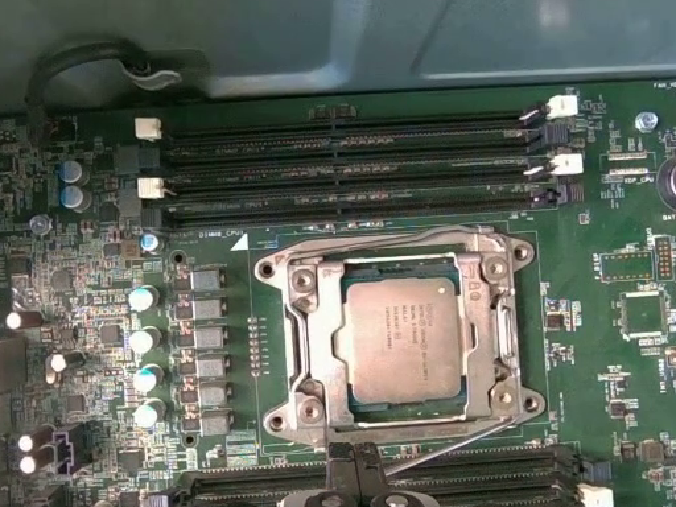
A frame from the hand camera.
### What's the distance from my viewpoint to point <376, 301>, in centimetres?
18.3

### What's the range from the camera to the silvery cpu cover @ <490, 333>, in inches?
7.3

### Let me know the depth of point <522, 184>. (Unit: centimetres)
19.3

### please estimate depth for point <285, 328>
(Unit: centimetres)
18.5

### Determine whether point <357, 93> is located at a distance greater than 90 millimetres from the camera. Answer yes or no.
Yes.

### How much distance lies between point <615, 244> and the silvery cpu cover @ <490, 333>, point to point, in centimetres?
6.0

